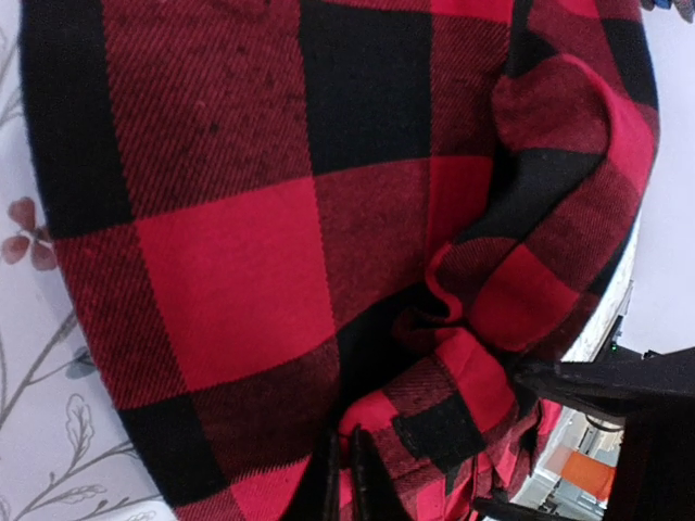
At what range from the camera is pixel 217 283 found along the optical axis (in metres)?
0.07

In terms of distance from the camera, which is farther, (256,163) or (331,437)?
(331,437)

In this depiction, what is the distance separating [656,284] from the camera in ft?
1.75

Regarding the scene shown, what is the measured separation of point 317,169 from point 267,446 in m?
0.07

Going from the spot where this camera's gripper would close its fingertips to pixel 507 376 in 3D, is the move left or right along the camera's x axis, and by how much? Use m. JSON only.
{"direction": "right", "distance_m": 0.051}

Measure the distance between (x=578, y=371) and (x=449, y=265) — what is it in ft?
0.17

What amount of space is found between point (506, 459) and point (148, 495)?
0.21m

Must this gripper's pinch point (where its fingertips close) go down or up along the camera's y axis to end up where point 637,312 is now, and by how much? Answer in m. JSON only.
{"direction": "down", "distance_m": 0.063}

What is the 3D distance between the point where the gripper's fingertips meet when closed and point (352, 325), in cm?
3.4

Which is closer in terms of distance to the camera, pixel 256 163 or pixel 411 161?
pixel 256 163

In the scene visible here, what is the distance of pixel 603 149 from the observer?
7.7cm

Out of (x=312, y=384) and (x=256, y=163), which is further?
(x=312, y=384)

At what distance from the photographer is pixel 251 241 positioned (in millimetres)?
67

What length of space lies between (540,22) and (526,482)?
487 millimetres

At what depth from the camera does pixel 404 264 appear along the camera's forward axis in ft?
0.34

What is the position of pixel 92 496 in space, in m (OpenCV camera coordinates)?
(-0.063, 0.061, 0.065)

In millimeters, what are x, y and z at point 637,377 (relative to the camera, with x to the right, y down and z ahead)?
(87, 36, 81)

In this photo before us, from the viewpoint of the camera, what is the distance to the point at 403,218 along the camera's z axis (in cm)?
9.7

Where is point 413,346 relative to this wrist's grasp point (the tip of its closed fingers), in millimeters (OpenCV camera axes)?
(20, -25, 12)

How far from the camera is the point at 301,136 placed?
0.07m

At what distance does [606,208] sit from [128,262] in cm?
11.2

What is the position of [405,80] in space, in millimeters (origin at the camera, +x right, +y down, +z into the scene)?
(15, -42, 82)

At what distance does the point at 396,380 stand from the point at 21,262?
0.302ft

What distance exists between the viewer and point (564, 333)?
0.357 ft

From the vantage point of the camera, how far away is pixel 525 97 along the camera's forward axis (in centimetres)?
8.3
